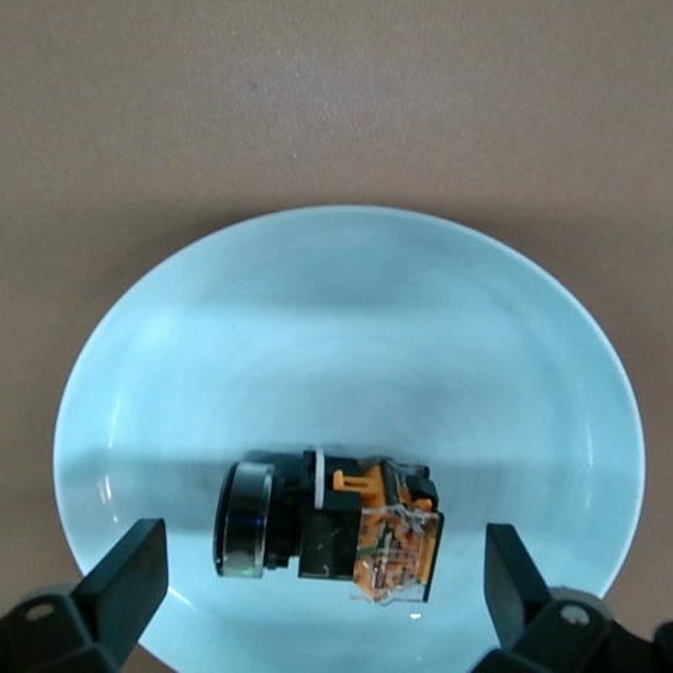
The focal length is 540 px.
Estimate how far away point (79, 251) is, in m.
0.17
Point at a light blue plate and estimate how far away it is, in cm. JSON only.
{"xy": [352, 328], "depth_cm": 17.1}
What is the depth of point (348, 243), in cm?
15.7
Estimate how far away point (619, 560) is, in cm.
17.6
